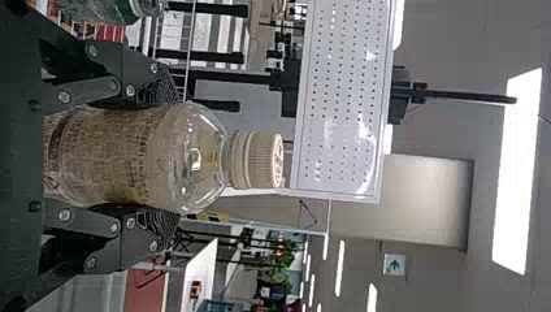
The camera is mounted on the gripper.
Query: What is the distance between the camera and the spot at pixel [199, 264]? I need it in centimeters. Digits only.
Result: 154.2
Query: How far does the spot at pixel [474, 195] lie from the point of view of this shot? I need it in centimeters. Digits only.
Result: 213.2
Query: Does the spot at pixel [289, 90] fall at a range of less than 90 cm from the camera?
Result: no
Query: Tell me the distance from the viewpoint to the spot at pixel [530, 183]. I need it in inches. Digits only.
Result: 60.8
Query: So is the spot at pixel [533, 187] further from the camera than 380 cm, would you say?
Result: no
